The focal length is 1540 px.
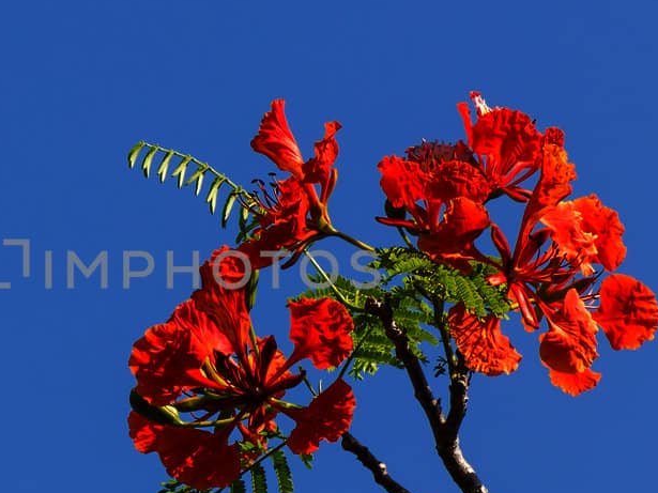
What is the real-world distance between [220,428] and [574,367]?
2.82 ft

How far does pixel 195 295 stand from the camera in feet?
11.1

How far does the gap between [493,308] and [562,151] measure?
1.91ft

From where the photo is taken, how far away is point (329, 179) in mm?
3797

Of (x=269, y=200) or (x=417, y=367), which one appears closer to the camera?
(x=417, y=367)

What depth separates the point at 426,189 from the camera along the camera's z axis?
3.60 metres

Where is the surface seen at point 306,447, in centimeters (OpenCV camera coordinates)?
(-5, 43, 329)

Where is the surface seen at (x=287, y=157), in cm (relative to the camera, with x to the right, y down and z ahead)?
(-10, -22, 389)

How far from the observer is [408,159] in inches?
145

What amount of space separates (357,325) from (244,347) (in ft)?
0.85

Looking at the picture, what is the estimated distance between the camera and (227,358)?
3460 millimetres

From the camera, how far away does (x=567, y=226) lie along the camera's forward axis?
3.73 metres

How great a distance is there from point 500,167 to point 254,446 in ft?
3.07

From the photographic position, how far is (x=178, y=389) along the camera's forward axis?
337 centimetres

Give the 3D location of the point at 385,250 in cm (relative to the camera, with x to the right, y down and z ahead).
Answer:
(13, 1, 349)

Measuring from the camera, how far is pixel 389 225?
363cm

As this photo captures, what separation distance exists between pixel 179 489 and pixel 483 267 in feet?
2.85

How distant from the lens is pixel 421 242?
360 centimetres

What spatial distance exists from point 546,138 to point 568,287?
0.36m
